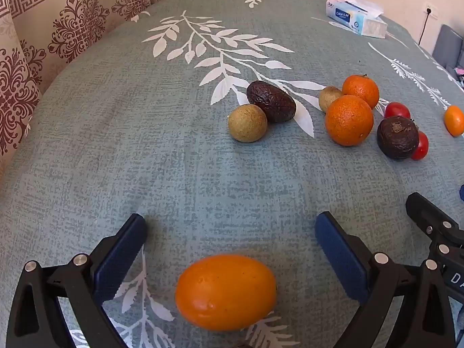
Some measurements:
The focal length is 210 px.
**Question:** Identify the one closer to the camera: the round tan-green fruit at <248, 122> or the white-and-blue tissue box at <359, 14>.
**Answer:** The round tan-green fruit

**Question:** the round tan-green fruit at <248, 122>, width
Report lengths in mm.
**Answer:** 26 mm

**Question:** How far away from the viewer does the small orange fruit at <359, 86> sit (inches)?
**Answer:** 6.0 in

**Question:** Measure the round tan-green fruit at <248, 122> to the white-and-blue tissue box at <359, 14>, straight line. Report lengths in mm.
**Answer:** 391 mm

